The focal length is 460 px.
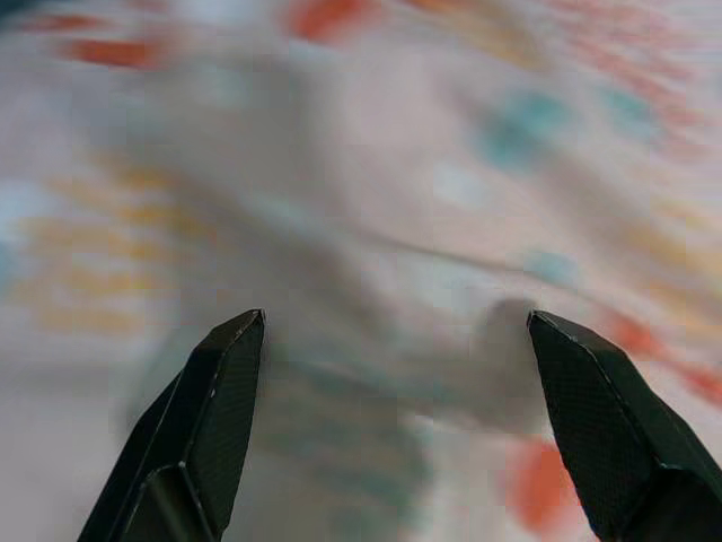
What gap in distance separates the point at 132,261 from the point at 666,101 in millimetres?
172

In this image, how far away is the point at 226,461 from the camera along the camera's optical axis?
0.266ft

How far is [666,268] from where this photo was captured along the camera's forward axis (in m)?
0.126

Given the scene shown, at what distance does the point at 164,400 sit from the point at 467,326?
0.070 meters

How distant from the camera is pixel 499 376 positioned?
0.367 feet

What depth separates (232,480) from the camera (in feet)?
0.278

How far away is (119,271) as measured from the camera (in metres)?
0.111

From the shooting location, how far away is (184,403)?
7.5 cm

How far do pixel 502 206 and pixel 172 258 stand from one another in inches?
3.40

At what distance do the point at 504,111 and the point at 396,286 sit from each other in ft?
0.204

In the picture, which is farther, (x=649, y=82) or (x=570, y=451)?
(x=649, y=82)

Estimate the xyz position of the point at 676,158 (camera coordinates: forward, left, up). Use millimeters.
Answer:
(142, -98, 33)

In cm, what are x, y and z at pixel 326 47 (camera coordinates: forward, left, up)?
(12.6, 1.0, 6.0)

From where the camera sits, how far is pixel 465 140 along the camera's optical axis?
125 millimetres

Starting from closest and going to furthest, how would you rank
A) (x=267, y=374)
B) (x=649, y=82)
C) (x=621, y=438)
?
(x=621, y=438) → (x=267, y=374) → (x=649, y=82)

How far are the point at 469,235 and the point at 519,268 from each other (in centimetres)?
1.5

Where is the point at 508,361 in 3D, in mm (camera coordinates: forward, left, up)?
(113, -36, -24)

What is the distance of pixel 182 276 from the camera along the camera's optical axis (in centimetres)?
11.3

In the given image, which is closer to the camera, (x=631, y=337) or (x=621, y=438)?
(x=621, y=438)

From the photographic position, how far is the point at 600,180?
0.430 ft

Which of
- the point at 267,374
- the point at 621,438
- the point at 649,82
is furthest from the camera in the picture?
the point at 649,82

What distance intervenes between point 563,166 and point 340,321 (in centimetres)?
7.7

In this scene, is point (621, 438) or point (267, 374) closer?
point (621, 438)
